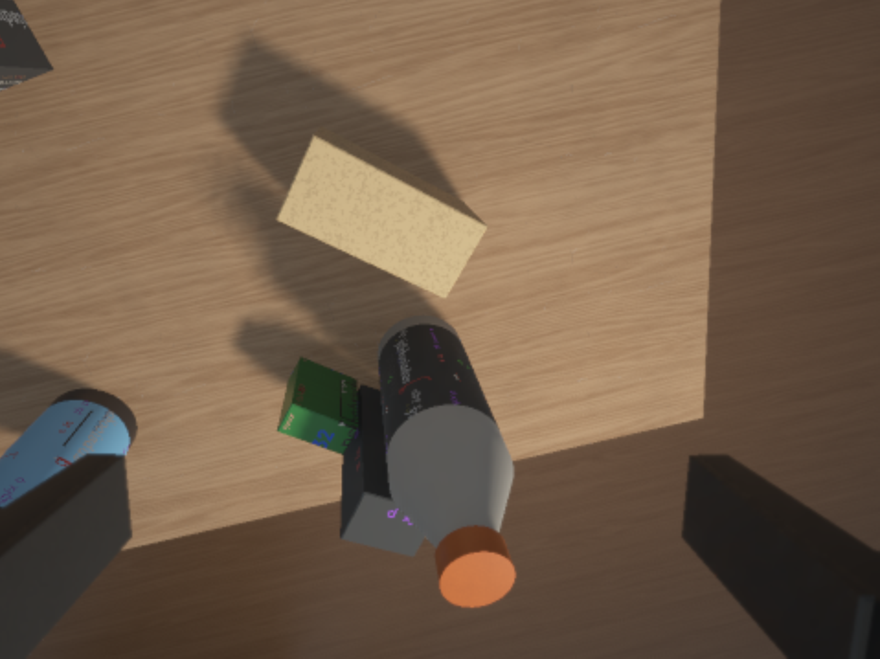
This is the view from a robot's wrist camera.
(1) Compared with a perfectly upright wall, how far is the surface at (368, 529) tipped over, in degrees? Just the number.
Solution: 90
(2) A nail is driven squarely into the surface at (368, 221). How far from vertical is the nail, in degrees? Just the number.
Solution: 0
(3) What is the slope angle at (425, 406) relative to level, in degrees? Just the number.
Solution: 90
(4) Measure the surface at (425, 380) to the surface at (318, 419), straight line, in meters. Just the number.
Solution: 0.077
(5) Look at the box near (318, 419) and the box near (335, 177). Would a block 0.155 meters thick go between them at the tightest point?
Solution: no
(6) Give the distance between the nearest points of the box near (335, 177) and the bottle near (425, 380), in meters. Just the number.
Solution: 0.039
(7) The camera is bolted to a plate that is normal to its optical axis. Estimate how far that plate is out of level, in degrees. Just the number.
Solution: 27
